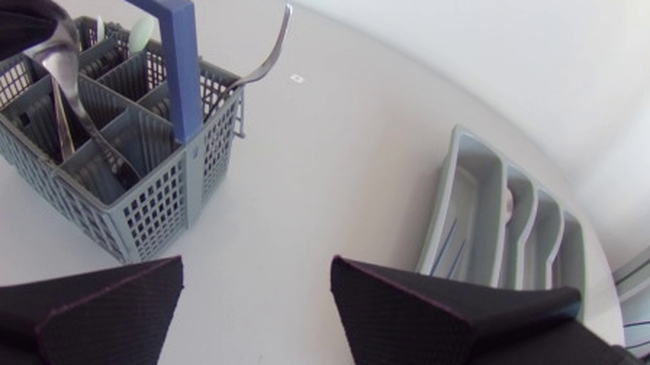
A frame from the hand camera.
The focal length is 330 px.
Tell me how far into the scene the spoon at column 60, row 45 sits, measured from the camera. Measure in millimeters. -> Around 113 millimeters
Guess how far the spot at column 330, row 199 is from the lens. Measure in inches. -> Around 13.9 inches
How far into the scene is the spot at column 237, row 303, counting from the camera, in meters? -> Around 0.256 meters
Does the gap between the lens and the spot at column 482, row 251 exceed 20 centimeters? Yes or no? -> Yes
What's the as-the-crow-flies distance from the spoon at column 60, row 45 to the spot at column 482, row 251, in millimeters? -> Around 414 millimeters
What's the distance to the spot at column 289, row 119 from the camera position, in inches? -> Around 16.1 inches
